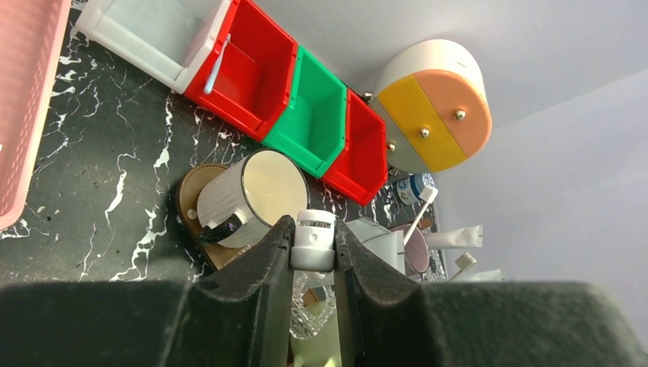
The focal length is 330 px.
Depth estimate for point [427, 180], please. Round it.
76 cm
How much is the distance from point [431, 95] to point [400, 23]? Round it.
18 cm
Say the depth of point [173, 235]. Round it.
37 cm
Compute the depth of point [431, 95] in camera coordinates. Round it.
61 cm
What's the as-the-crow-flies distance from point [594, 174] to point [550, 112]? Round it.
20 cm
Estimate the distance between the camera and point [550, 112]. Round it.
85 cm
